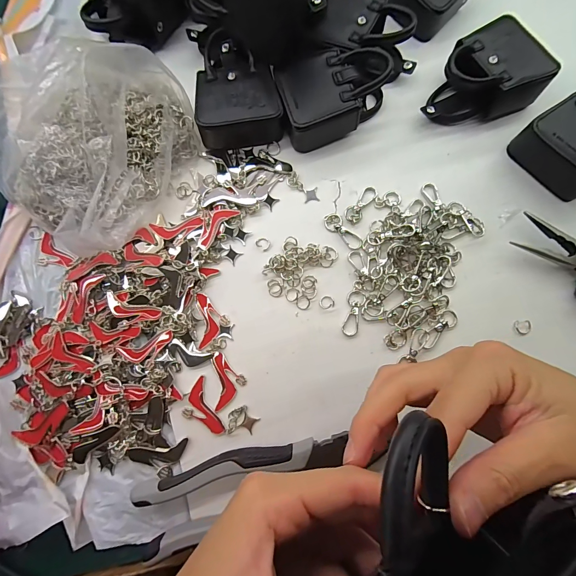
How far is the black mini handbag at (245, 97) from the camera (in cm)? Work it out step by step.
Endpoints: (220, 27), (220, 151)
Actual span ≈ 11.3 cm
Apparent span = 151 - 27 = 124 px
Focal length ≈ 320 px
Distance from the camera = focal length · actual span / apparent span = 320 · 11.3 / 124 = 29.2 cm
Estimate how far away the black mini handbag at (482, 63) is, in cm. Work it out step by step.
Endpoints: (432, 122), (526, 28)
Actual span ≈ 12.3 cm
Apparent span = √((526 - 432)² + (122 - 28)²) = 133 px
Distance from the camera = focal length · actual span / apparent span = 320 · 12.3 / 133 = 29.6 cm
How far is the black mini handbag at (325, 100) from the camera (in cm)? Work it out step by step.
Endpoints: (278, 92), (393, 62)
Actual span ≈ 10.9 cm
Apparent span = √((393 - 278)² + (92 - 62)²) = 119 px
Distance from the camera = focal length · actual span / apparent span = 320 · 10.9 / 119 = 29.3 cm
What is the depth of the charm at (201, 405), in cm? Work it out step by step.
Endpoints: (199, 376), (222, 433)
Actual span ≈ 5.0 cm
Apparent span = √((222 - 199)² + (433 - 376)²) = 61 px
Distance from the camera = focal length · actual span / apparent span = 320 · 5.0 / 61 = 26.2 cm
